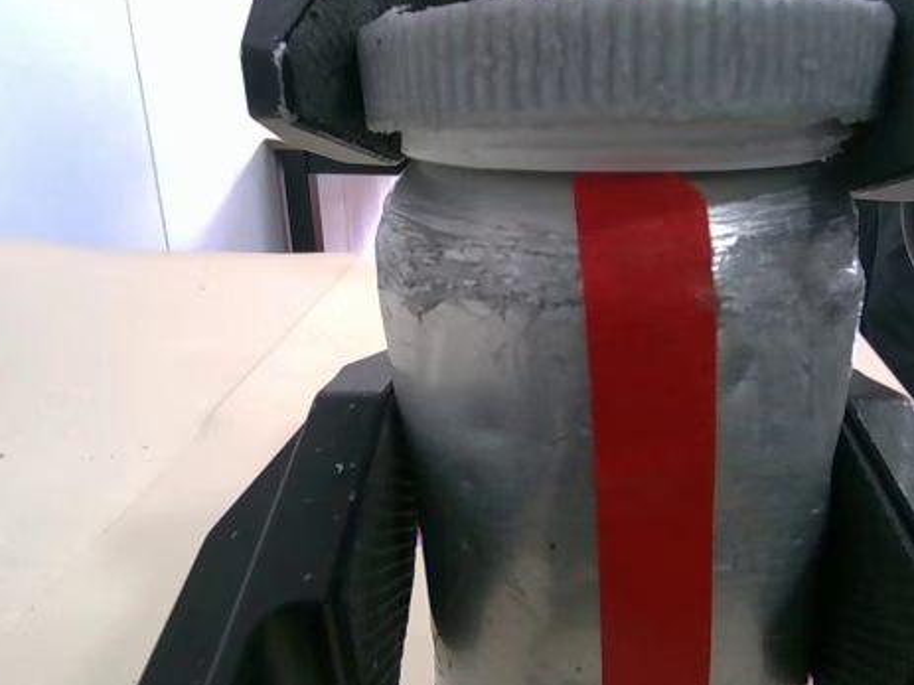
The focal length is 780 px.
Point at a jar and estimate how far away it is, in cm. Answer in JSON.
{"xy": [616, 496], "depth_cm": 6.4}
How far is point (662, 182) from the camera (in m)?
0.061
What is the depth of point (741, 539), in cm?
6.6
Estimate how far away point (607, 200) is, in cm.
6.1
